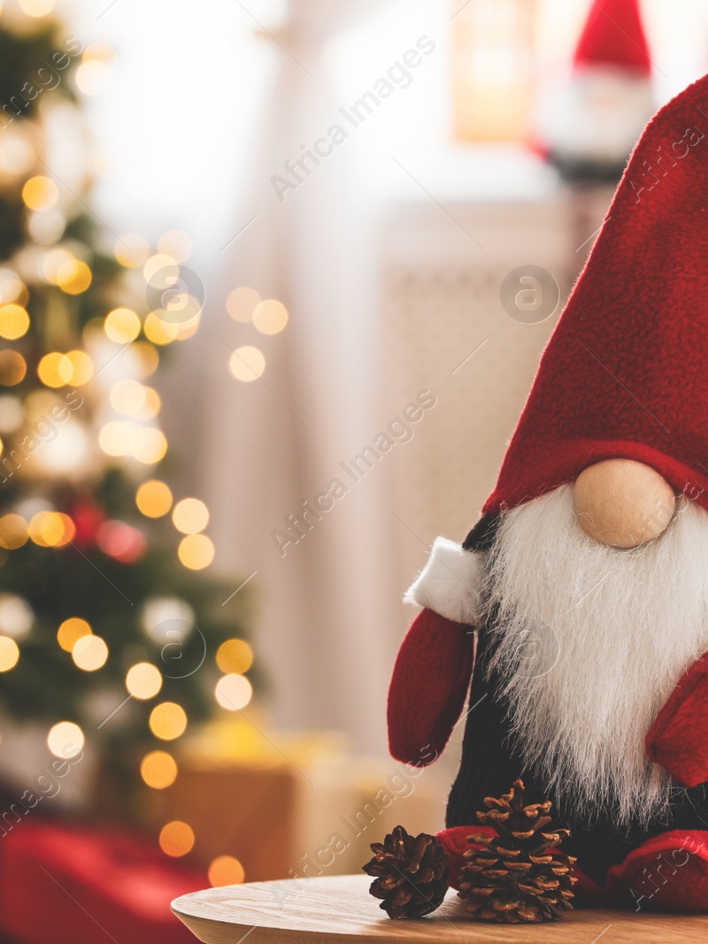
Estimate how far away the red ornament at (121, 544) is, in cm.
338.0
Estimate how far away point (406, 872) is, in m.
1.70
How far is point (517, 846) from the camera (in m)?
1.71
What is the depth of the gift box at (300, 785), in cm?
337.0
